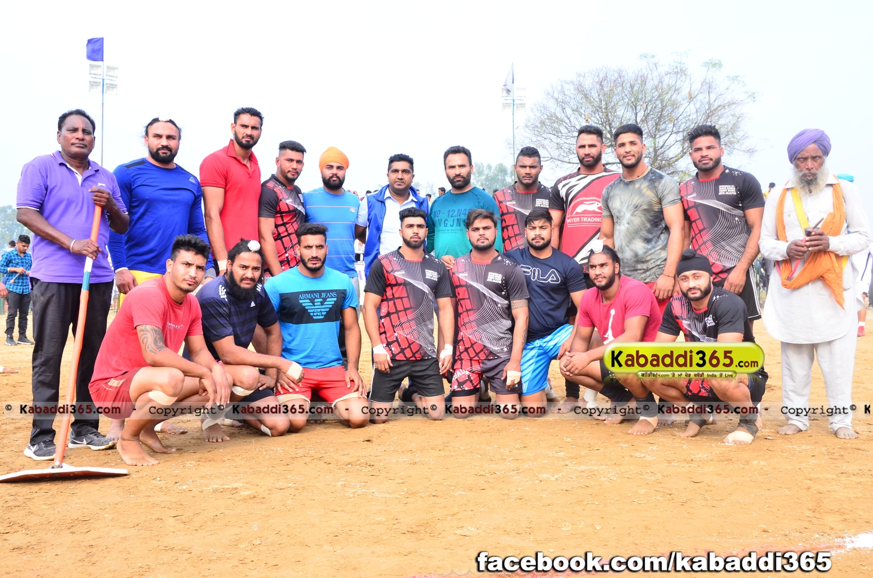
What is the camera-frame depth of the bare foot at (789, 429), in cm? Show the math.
Edges: (776, 432), (799, 427)
Real span parallel to the image plane ≈ 12.9 cm
Span in pixels = √((799 - 776)² + (432 - 427)²) = 24 px
Focal length ≈ 940 px
Depth = focal length × real span / span in pixels = 940 × 12.9 / 24 = 505.2 cm
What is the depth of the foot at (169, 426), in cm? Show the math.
Edges: (154, 427), (187, 432)
Real span parallel to the image plane ≈ 19.2 cm
Span in pixels = √((187 - 154)² + (432 - 427)²) = 33 px
Depth = focal length × real span / span in pixels = 940 × 19.2 / 33 = 546.9 cm
